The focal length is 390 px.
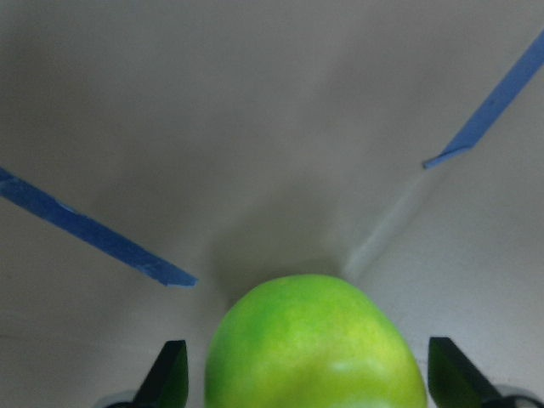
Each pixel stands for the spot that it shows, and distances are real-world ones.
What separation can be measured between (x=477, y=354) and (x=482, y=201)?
83 millimetres

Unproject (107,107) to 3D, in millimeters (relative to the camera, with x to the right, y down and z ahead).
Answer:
(-61, -36, 145)

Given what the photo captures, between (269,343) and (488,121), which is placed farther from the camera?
(488,121)

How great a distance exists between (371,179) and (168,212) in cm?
8.5

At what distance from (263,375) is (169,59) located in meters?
0.12

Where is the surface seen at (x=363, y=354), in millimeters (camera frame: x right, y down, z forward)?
(32, 54, 143)

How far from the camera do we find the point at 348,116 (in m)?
0.16

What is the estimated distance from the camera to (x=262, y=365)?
0.14m

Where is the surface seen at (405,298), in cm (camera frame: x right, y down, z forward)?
(6.2, 4.4, 18.7)

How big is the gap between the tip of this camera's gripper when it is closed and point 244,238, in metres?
0.05

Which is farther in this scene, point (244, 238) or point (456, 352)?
point (244, 238)

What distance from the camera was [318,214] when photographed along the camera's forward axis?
6.63 inches

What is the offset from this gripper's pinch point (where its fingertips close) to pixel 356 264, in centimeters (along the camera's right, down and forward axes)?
(2.5, -3.1, 1.8)

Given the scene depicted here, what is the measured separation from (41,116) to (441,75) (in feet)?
0.50

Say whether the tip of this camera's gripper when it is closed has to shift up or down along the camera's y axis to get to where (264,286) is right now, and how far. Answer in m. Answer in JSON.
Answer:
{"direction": "up", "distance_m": 0.023}

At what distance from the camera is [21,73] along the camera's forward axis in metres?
0.14

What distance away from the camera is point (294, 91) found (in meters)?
0.15

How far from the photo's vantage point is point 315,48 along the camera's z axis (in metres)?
0.15

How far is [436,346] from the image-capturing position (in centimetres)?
13.7

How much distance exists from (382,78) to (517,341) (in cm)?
15.5

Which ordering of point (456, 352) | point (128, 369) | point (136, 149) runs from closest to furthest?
point (456, 352), point (136, 149), point (128, 369)

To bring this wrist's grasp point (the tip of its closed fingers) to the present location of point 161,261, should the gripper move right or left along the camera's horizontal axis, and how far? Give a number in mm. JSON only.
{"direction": "left", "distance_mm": 60}

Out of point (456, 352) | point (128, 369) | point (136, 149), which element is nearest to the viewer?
point (456, 352)

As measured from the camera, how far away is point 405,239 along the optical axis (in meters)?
0.18

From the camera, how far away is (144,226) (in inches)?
6.31
